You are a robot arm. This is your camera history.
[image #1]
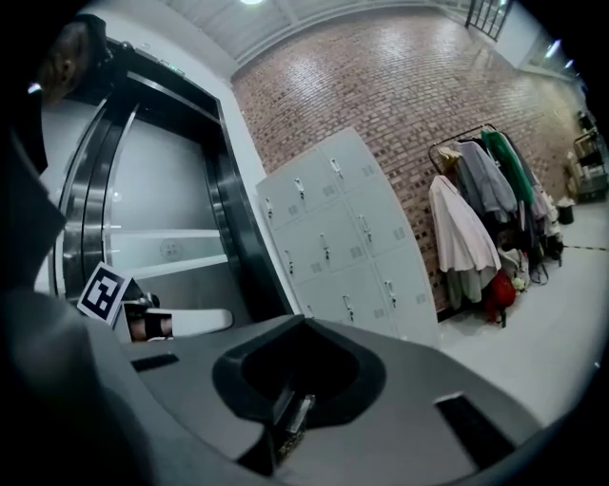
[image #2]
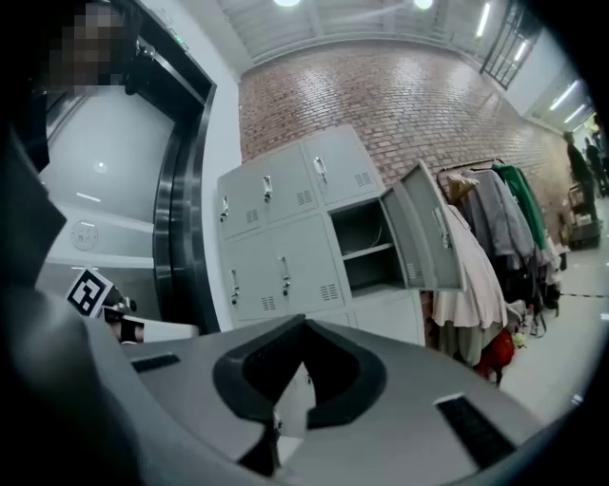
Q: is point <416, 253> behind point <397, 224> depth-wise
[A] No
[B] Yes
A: [A]
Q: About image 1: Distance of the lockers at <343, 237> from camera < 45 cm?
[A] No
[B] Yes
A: [A]
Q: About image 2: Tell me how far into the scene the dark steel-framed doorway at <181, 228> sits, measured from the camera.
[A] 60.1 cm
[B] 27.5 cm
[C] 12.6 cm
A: [A]
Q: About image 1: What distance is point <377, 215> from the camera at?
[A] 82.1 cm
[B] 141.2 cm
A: [A]
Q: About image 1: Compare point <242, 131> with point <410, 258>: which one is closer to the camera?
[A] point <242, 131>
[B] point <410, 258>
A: [B]
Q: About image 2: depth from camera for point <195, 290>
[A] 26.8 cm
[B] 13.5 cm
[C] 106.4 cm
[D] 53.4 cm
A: [D]
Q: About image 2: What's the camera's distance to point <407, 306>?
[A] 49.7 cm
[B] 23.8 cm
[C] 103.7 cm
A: [A]
